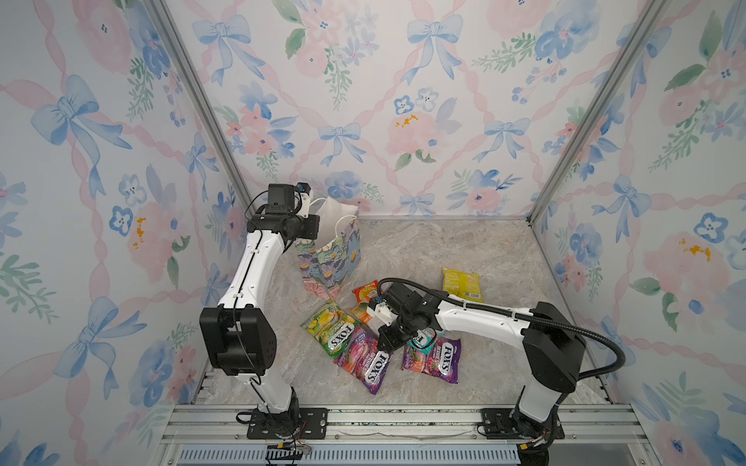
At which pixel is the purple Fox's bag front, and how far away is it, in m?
(443, 360), 0.832 m
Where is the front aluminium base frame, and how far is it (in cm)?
(357, 434), 74.6 cm
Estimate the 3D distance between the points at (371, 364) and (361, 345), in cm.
5.7
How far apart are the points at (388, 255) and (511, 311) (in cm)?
63.2
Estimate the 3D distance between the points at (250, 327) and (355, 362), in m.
0.44
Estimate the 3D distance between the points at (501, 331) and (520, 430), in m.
0.34
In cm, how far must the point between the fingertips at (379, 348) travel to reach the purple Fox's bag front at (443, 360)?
18.9
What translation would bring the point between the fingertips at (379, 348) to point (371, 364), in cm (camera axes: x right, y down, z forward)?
-2.0, 4.0, -1.2
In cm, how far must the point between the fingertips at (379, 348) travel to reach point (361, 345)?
5.0
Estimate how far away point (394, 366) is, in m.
0.85
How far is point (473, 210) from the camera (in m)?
1.25
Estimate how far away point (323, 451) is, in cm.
71.9
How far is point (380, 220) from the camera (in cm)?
122.5
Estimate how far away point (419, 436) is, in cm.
74.2
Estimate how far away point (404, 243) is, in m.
1.15
